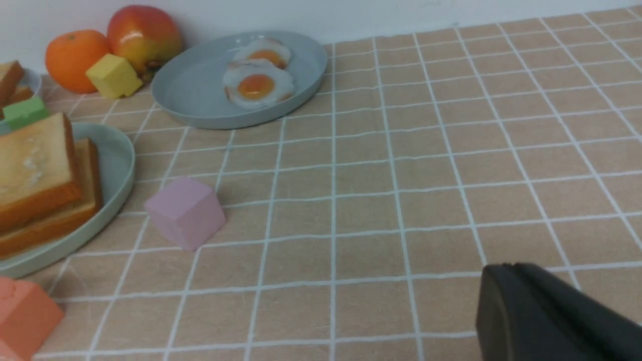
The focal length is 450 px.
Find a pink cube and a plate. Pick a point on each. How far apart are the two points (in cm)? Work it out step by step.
Pink cube: at (183, 208), depth: about 30.6 cm
Plate: at (188, 93), depth: about 48.9 cm
Gap across the image: about 12.8 cm
Depth gap = 48.9 - 30.6 = 18.3 cm
Distance = sqrt(gap across the image^2 + depth gap^2) = sqrt(12.8^2 + 18.3^2) = 22.3 cm
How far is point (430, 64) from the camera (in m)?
0.481
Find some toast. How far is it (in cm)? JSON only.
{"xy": [52, 227], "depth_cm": 33.4}
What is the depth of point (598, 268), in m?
0.273
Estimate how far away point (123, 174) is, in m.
0.392
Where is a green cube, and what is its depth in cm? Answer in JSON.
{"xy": [25, 112], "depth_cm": 43.9}
